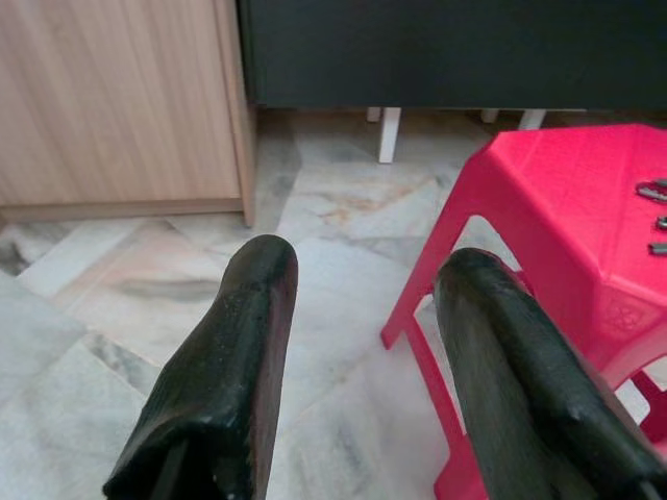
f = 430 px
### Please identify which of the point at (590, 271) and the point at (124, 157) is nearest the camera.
the point at (590, 271)

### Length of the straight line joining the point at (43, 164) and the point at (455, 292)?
98.5 cm

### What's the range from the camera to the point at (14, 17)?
65.1 cm

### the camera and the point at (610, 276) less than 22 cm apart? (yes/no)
no

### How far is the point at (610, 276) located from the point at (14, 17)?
87.5 cm

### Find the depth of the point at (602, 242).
36.2 cm

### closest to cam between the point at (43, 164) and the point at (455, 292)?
the point at (455, 292)

